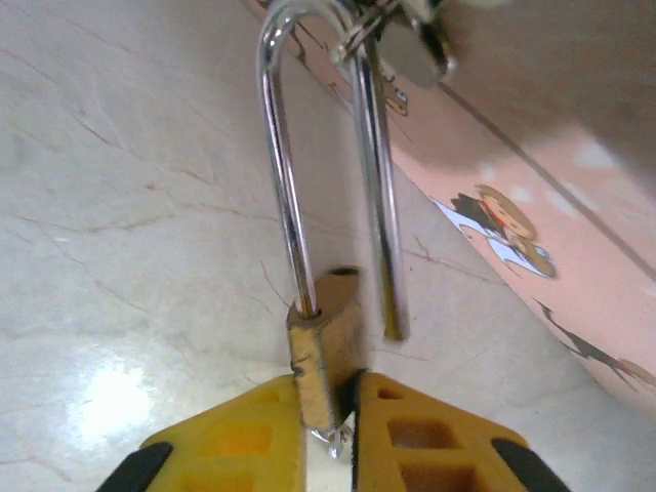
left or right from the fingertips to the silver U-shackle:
left
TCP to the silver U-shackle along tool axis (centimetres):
1
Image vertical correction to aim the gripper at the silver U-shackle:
up
